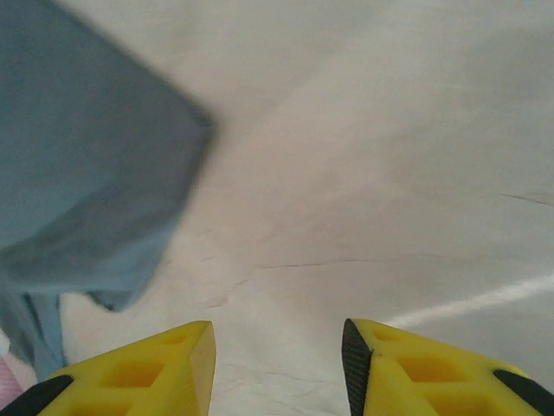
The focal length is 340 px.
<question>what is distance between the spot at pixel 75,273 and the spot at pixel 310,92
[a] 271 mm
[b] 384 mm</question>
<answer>[a]</answer>
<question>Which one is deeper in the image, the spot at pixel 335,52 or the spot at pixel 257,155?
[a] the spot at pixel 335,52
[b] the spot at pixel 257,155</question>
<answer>[b]</answer>
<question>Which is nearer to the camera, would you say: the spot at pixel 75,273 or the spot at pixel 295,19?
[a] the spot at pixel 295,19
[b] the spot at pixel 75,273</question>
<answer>[a]</answer>
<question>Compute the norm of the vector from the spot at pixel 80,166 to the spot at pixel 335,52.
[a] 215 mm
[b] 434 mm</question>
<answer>[a]</answer>
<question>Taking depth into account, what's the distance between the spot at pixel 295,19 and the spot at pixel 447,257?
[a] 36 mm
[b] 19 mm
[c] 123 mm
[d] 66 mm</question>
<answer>[c]</answer>
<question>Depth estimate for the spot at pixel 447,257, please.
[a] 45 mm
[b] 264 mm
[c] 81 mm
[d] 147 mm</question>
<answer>[d]</answer>
